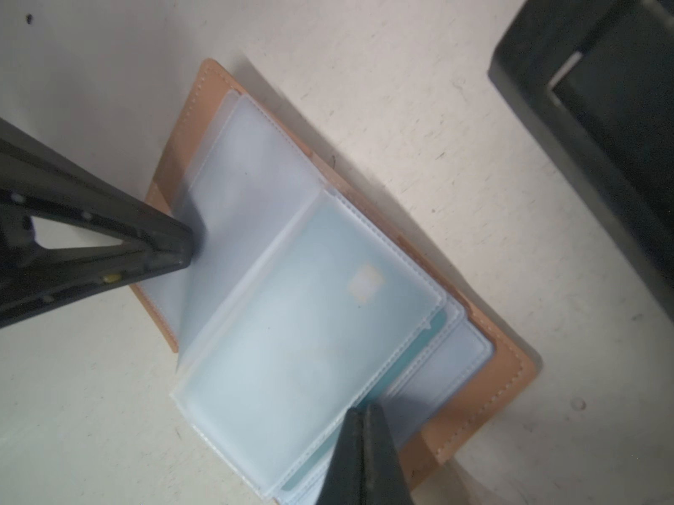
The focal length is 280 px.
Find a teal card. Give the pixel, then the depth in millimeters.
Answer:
(308, 314), 98 millimeters

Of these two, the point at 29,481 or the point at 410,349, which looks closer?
the point at 410,349

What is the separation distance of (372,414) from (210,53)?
15.7 centimetres

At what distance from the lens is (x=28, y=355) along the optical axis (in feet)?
0.56

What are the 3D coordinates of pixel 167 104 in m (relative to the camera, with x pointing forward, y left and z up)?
(0.142, 0.083, 0.067)

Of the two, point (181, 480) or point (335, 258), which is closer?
point (335, 258)

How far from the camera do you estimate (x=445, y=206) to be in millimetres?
95

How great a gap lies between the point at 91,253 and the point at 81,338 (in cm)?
7.8

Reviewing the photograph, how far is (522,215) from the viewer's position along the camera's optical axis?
0.09 meters

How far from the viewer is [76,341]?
158 millimetres

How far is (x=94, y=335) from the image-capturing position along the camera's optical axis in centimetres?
15.3

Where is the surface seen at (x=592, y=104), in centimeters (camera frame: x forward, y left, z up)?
(6.8, -6.2, 3.3)

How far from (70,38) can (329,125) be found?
6.89 inches

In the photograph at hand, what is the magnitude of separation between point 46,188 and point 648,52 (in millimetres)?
163

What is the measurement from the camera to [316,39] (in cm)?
11.6

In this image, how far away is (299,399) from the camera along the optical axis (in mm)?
99

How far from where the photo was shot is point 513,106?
8.6 cm

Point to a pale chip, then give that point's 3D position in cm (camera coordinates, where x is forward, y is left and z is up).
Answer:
(367, 283), at (9.2, -1.0, -1.0)
